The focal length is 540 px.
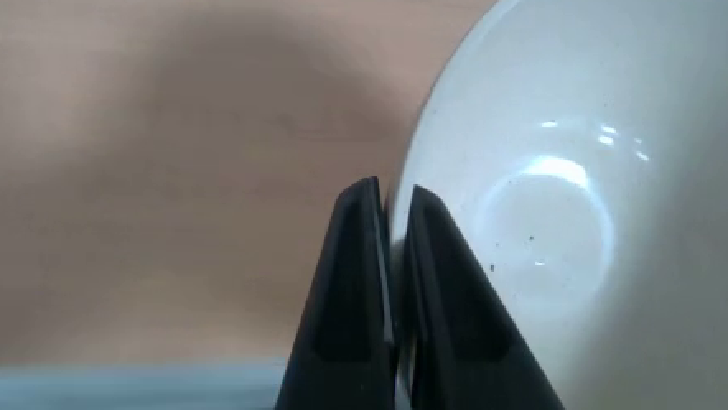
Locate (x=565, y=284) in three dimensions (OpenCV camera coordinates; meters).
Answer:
(0.063, 0.025, 0.167)

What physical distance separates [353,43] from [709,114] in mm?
165

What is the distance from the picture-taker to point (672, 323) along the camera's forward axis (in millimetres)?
159

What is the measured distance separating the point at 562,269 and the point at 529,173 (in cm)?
3.2

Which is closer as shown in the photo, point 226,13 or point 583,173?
point 583,173

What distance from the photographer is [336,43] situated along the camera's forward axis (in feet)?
0.879

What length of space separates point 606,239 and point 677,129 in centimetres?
3.8

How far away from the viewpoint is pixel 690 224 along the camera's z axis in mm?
162

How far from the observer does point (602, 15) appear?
137mm

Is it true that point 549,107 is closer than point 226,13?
Yes

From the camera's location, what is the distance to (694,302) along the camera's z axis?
6.24 inches

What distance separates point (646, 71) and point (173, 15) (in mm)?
198

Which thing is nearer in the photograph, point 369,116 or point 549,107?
point 549,107

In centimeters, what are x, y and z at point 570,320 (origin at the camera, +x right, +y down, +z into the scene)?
(6.4, 3.6, 16.6)

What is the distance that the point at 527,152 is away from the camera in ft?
0.532

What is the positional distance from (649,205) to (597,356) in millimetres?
49

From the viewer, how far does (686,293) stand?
0.160 meters

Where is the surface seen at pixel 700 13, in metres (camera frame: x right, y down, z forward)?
(0.084, -0.048, 0.137)

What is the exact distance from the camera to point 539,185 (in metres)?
0.165

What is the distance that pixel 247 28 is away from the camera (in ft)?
0.839

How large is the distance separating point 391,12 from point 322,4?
0.124 ft
